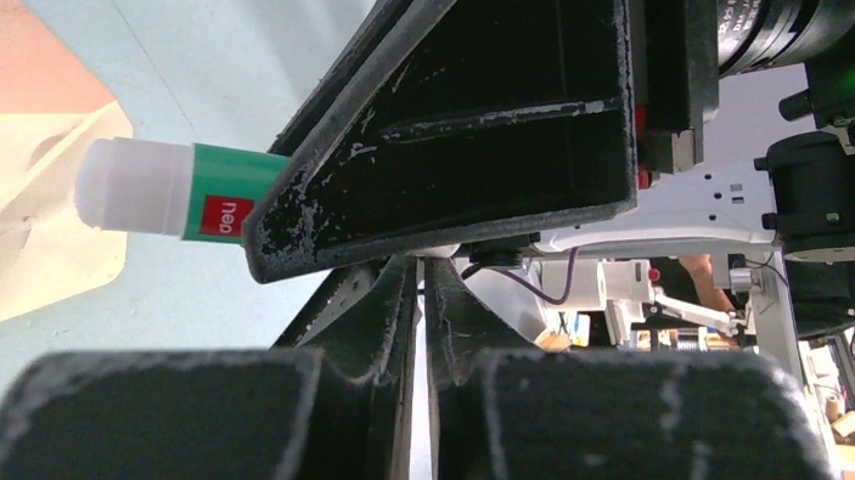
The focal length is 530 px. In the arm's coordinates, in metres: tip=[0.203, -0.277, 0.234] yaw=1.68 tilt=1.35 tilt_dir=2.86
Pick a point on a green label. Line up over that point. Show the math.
Green label: at (234, 173)
Spot straight below the gripper: (37, 285)
Offset right in the picture ≈ -0.063 m, ignoring height (the point only appears right of the landing spot because of the viewpoint)
Offset up in the picture ≈ 0.009 m
Picture right, in the arm's axes = (cos(yaw), sin(yaw)) = (cos(1.68), sin(1.68)) = (-0.109, 0.994)
Picture up, in the arm's axes = (-sin(yaw), cos(yaw)) = (-0.994, -0.109)
Move = offset right × picture right + offset up × picture up = -0.063 × (-0.109, 0.994) + 0.009 × (-0.994, -0.109) = (-0.002, -0.064) m
Goal = tip + move = (0.203, -0.277) + (-0.002, -0.064) = (0.201, -0.341) m
Distance to move = √((-0.002)² + (-0.064)²) = 0.064 m
Already lined up (within 0.02 m)? 0.064 ≥ 0.02, so no
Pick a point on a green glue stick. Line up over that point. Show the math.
Green glue stick: at (166, 188)
Spot straight below the gripper: (37, 285)
Offset right in the picture ≈ -0.072 m, ignoring height (the point only appears right of the landing spot because of the viewpoint)
Offset up in the picture ≈ 0.005 m
Picture right, in the arm's axes = (cos(yaw), sin(yaw)) = (cos(1.68), sin(1.68)) = (-0.109, 0.994)
Picture up, in the arm's axes = (-sin(yaw), cos(yaw)) = (-0.994, -0.109)
Move = offset right × picture right + offset up × picture up = -0.072 × (-0.109, 0.994) + 0.005 × (-0.994, -0.109) = (0.003, -0.072) m
Goal = tip + move = (0.203, -0.277) + (0.003, -0.072) = (0.206, -0.349) m
Distance to move = √(0.003² + (-0.072)²) = 0.072 m
Already lined up (within 0.02 m)? 0.072 ≥ 0.02, so no
